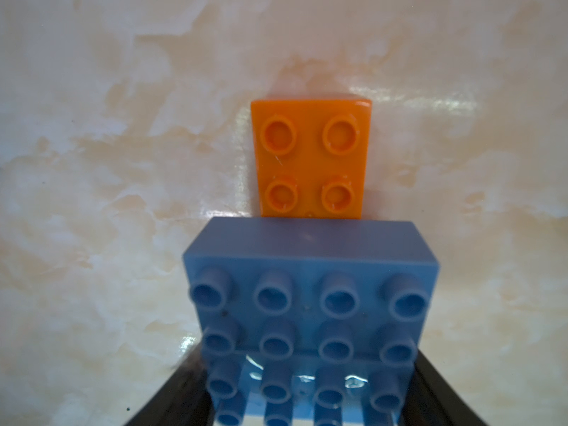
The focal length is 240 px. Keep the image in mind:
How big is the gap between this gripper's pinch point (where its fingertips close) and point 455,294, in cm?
6.8

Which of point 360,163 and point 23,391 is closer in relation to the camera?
point 360,163

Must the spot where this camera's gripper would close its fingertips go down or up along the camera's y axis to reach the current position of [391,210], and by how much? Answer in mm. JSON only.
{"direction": "up", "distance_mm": 50}

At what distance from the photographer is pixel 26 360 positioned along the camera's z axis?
0.472 feet

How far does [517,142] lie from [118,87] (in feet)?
0.409

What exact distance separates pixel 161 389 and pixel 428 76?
0.353 ft

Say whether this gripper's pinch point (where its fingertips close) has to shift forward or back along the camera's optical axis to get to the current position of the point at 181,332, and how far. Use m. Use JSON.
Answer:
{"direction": "forward", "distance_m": 0.027}

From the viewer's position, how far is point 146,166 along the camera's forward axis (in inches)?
3.41

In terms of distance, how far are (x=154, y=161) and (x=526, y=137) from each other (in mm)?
121

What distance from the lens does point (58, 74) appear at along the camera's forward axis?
0.077 m

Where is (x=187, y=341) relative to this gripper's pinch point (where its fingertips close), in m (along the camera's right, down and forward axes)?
(-0.055, 0.011, 0.029)

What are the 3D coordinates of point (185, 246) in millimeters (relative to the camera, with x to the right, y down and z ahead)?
(-39, 13, 100)

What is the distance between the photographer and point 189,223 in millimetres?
95

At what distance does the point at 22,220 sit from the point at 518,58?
0.178 m

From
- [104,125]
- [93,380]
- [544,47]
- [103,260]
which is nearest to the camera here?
[544,47]

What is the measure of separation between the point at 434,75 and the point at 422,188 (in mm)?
32

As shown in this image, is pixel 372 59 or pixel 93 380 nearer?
pixel 372 59

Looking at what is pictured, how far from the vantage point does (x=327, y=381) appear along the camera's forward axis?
0.223 feet

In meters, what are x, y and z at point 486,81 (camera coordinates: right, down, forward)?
(0.058, -0.035, 0.064)

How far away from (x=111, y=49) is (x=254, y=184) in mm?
54

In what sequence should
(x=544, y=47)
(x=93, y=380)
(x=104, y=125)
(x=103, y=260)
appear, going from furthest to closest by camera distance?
(x=93, y=380)
(x=103, y=260)
(x=104, y=125)
(x=544, y=47)

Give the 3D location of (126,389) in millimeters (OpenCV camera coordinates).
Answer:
(-92, 97, 148)

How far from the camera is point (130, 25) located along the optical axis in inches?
2.71

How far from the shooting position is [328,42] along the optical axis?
0.213 feet

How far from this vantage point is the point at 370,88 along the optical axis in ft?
0.224

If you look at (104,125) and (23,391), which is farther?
(23,391)

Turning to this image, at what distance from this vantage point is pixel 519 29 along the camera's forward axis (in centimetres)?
5.8
